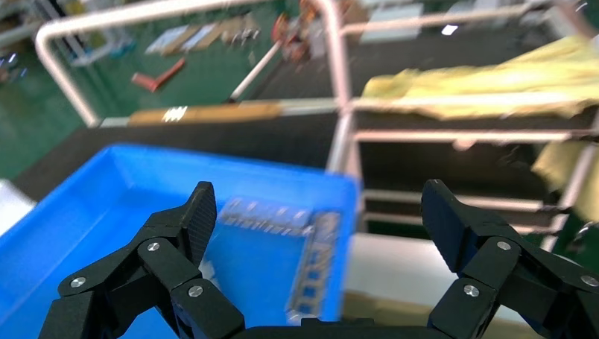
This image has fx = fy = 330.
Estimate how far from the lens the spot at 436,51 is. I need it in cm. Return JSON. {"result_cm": 130.4}
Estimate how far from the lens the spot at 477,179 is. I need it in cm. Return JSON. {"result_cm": 117.4}
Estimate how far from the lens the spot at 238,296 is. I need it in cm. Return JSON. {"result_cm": 35.9}
